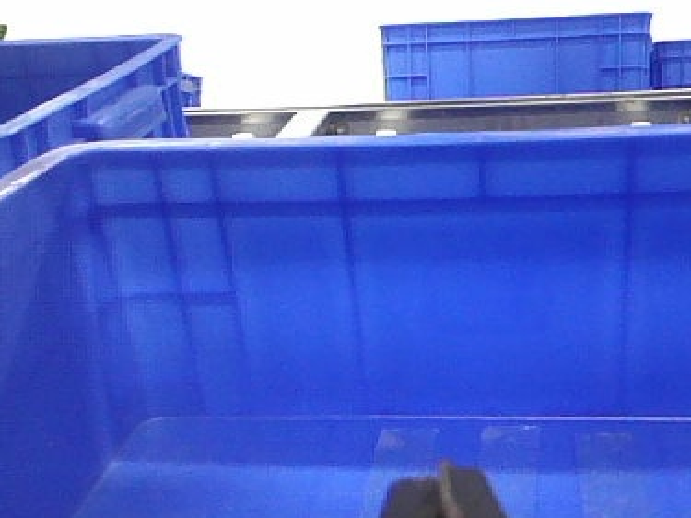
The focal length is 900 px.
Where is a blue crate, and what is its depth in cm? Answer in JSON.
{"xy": [597, 52], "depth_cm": 143.6}
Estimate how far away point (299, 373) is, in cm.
49.8
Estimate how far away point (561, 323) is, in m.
0.47
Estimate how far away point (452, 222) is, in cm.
44.9
